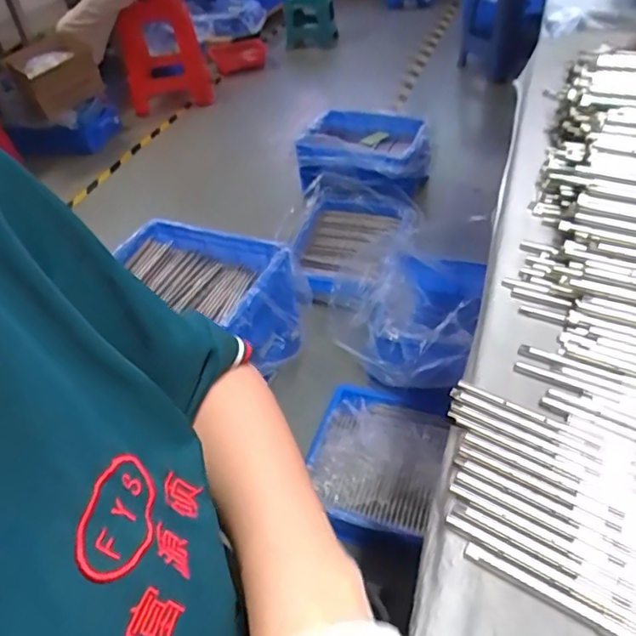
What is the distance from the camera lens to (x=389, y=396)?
1.21 meters

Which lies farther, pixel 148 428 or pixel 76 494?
pixel 148 428

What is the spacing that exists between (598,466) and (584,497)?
2.6 centimetres

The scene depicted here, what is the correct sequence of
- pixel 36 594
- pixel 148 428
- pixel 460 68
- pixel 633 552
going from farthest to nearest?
1. pixel 460 68
2. pixel 633 552
3. pixel 148 428
4. pixel 36 594

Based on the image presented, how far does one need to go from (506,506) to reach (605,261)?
0.23 metres

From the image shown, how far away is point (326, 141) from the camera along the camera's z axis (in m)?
1.71

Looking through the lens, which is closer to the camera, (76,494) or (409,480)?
(76,494)

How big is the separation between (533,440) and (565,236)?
0.21m

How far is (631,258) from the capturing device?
45.0 centimetres

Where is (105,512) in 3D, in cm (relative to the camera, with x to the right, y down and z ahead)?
(-7.8, 7.1, 20.4)

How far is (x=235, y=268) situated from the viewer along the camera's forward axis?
129.2 centimetres

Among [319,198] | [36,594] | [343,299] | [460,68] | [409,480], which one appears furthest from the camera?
[460,68]

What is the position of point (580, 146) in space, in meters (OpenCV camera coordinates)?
(0.260, -0.170, 0.555)

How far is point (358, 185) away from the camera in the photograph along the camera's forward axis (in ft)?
5.63

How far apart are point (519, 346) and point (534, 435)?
0.09 meters

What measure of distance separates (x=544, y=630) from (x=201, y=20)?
8.445 feet

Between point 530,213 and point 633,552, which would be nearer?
point 633,552

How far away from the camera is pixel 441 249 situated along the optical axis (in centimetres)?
132.1

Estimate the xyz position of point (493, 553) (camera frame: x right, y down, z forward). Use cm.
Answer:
(10.1, 13.6, 32.3)

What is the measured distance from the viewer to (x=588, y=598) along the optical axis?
0.30 m

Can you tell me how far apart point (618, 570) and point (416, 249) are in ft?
3.48

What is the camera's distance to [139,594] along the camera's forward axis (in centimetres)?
20.0

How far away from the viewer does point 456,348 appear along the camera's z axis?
1.16 meters
